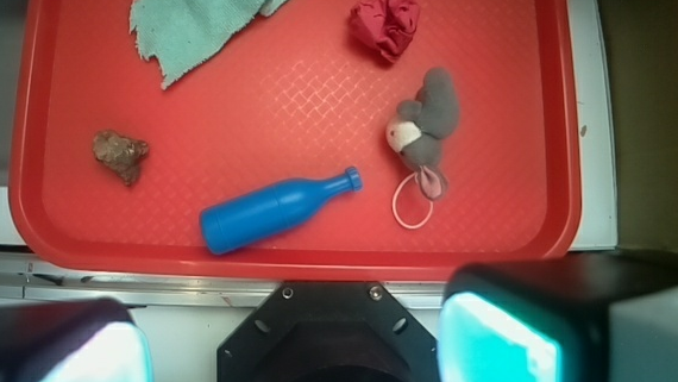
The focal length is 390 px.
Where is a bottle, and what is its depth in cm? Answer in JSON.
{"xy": [276, 214], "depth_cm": 25.0}
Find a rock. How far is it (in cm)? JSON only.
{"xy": [121, 156], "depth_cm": 25.3}
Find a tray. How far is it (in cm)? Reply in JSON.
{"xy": [292, 99], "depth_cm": 28.5}
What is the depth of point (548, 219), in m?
0.276
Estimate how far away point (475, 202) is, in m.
0.279
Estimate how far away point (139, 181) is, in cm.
27.9
